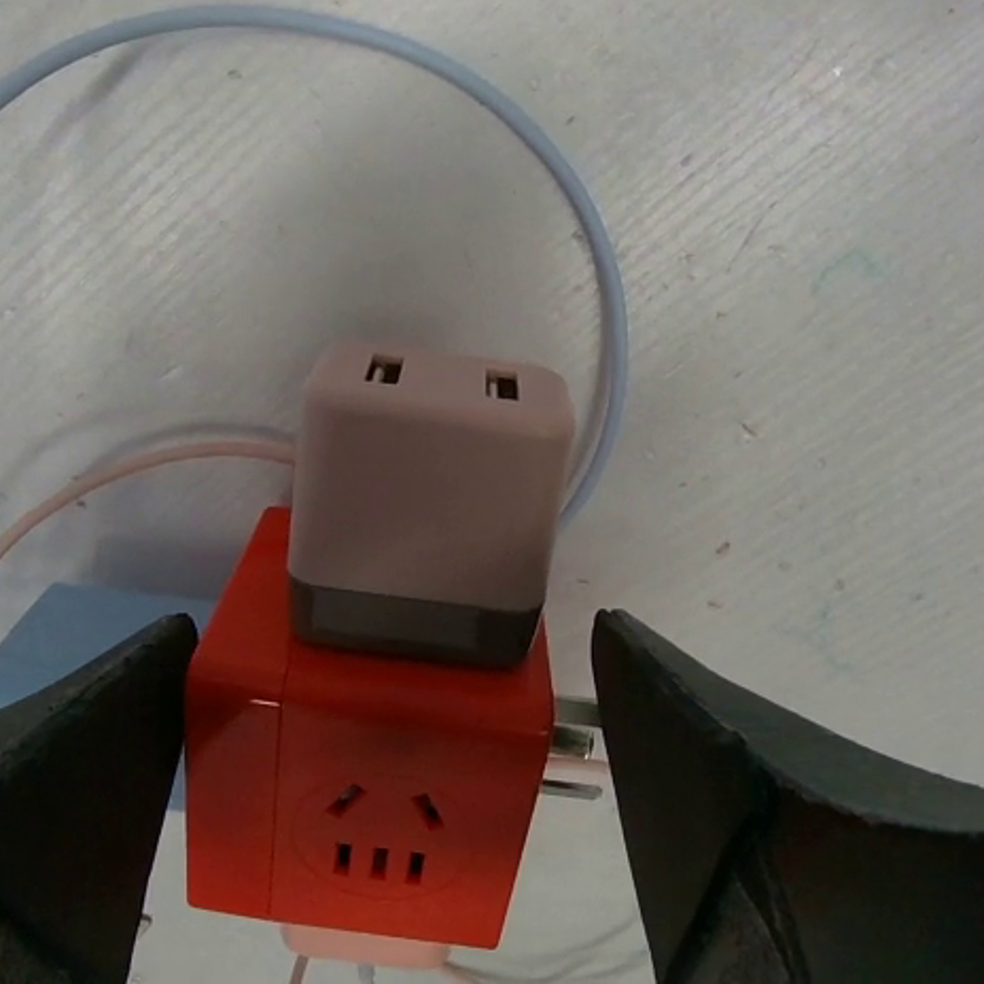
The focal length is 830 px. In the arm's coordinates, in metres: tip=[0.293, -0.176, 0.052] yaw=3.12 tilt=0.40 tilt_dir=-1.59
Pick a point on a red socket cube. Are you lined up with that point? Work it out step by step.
Red socket cube: pixel (367, 817)
Spot straight below the gripper: (396, 618)
Gap right in the image ≈ -0.004 m
Gap up in the image ≈ -0.022 m
Image right, in the arm's axes = (cos(yaw), sin(yaw)) = (cos(3.12), sin(3.12)) = (-1.000, 0.022)
Image up, in the arm's axes = (-sin(yaw), cos(yaw)) = (-0.022, -1.000)
Move = gap right · image right + gap up · image up = -0.004 · (-1.000, 0.022) + (-0.022) · (-0.022, -1.000) = (0.004, 0.022) m
Target = tip + move = (0.293, -0.176) + (0.004, 0.022) = (0.297, -0.154) m
Length of the move = √(0.004² + 0.022²) = 0.022 m
Lined up (within 0.02 m)? 0.022 ≥ 0.02, so no
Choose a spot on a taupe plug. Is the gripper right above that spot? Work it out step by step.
Taupe plug: pixel (425, 507)
Spot straight below the gripper: (396, 618)
Gap right in the image ≈ 0.005 m
Gap up in the image ≈ 0.028 m
Image right, in the arm's axes = (cos(yaw), sin(yaw)) = (cos(3.12), sin(3.12)) = (-1.000, 0.022)
Image up, in the arm's axes = (-sin(yaw), cos(yaw)) = (-0.022, -1.000)
Move = gap right · image right + gap up · image up = 0.005 · (-1.000, 0.022) + 0.028 · (-0.022, -1.000) = (-0.006, -0.028) m
Target = tip + move = (0.293, -0.176) + (-0.006, -0.028) = (0.287, -0.204) m
Length of the move = √((-0.006)² + (-0.028)²) = 0.029 m
Lined up (within 0.02 m)? 0.029 ≥ 0.02, so no
